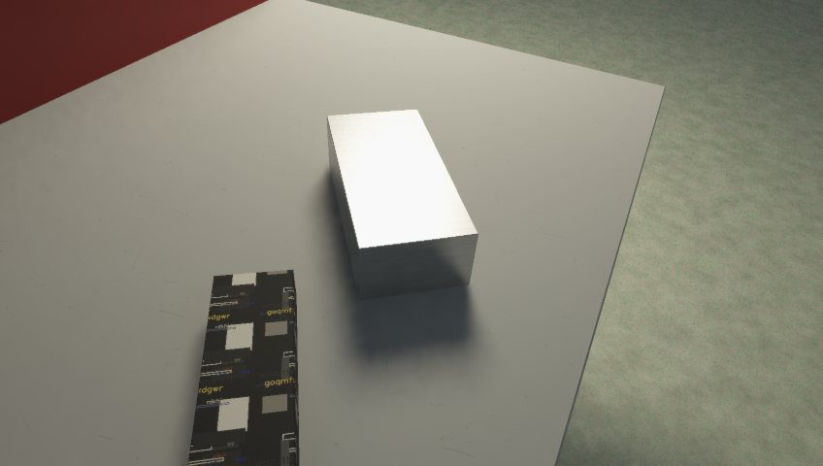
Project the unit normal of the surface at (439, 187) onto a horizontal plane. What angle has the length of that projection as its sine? 0°
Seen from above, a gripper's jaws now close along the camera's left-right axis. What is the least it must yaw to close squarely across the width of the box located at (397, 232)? 16°
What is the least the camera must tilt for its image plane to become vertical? 42°
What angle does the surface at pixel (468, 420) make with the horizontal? 0°
